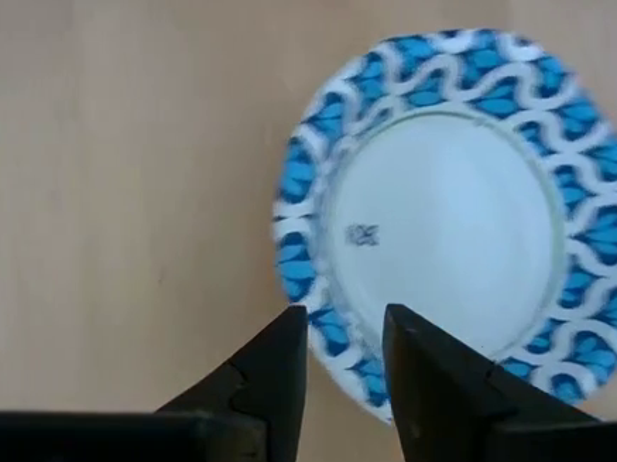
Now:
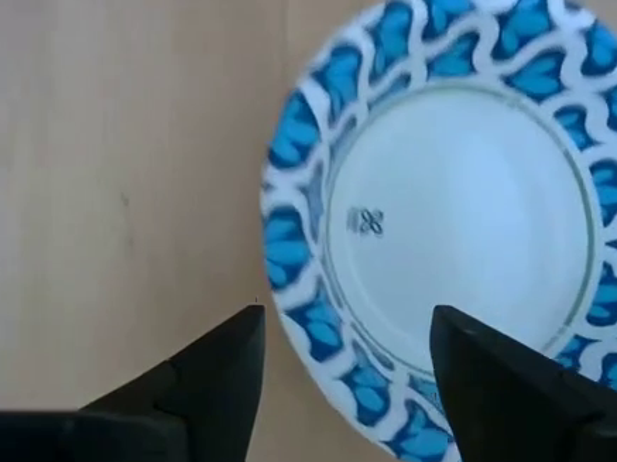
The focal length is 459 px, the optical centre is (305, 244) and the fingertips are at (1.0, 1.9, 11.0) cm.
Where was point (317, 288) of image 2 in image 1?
[325, 298]
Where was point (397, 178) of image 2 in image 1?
[386, 196]
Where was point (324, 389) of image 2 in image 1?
[337, 379]
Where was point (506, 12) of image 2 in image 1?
[464, 51]
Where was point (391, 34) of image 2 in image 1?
[370, 80]
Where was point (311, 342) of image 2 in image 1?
[326, 342]
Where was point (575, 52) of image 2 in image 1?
[526, 79]
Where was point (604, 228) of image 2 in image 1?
[567, 223]
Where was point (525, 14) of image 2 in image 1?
[482, 52]
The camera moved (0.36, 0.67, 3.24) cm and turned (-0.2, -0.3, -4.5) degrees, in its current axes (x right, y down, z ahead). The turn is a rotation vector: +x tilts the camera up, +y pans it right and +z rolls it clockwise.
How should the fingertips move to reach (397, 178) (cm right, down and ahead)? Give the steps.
Match in image 1: (386, 196)
Lens distortion: small
Corrected for the turn = (386, 196) rotated by (0.2, 0.3, 4.5) degrees = (392, 201)
Shift in y = 201 - 178 = 23 px
Pixels from centre = 201 - 244 = -43 px
Depth = (focal length * move down - pixels from centre * move ahead) / shift = (459 * 0.67 - (-43) * 3.24) / 23 = (307.53 - (-139.32)) / 23 = 446.85 / 23 = 19.4 cm
Right of the camera = (x - centre x) * depth / focal length = (397 - 305) * 19.4 / 459 = 3.9 cm
Down from the camera = (y - centre y) * depth / focal length = (178 - 244) * 19.4 / 459 = -2.8 cm
Offset = (right, down, depth) - fingertips = (3.9, -2.8, 19.4) - (1.0, 1.9, 11.0) = (2.9, -4.7, 8.4) cm
Would closing now pinch that exact spot? no
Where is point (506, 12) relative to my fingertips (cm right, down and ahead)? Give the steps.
Match in image 1: (464, 51)
Lens distortion: small
Corrected for the turn = (464, 51) rotated by (0.2, 0.3, 4.5) degrees = (482, 62)
Shift in y = 62 - 12 = 50 px
Pixels from centre = 62 - 244 = -182 px
Depth = (focal length * move down - pixels from centre * move ahead) / shift = (459 * 0.67 - (-182) * 3.24) / 50 = (307.53 - (-589.68)) / 50 = 897.21 / 50 = 17.9 cm
Right of the camera ~ 8.0 cm
Down from the camera ~ -9.1 cm
Offset = (right, down, depth) - fingertips = (8.0, -9.1, 17.9) - (1.0, 1.9, 11.0) = (7.0, -11.0, 6.9) cm
Would closing now pinch that exact spot? no
